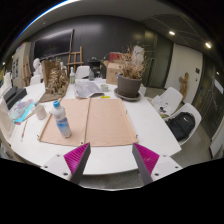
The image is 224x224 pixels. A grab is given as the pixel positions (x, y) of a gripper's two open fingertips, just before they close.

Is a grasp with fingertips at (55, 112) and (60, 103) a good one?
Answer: Yes

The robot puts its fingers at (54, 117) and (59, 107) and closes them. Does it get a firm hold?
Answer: No

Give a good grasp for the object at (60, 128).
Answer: [[50, 111], [63, 104]]

